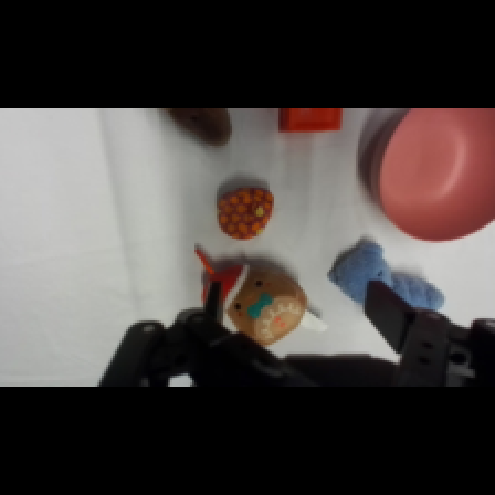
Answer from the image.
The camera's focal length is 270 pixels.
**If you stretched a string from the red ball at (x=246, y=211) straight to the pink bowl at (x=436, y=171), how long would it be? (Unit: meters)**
around 0.256 meters

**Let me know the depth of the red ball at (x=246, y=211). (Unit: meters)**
around 0.311 meters

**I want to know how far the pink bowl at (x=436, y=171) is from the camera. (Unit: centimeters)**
around 34.8 centimeters

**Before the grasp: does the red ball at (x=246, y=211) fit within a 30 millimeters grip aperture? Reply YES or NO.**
NO

